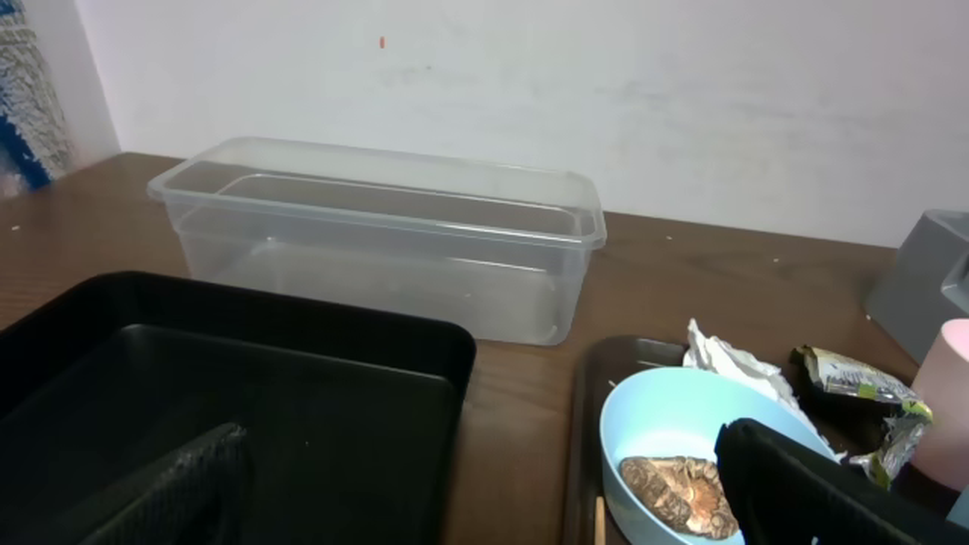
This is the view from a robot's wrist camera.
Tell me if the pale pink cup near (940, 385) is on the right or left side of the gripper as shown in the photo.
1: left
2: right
2
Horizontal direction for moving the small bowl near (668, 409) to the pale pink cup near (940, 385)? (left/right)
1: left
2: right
2
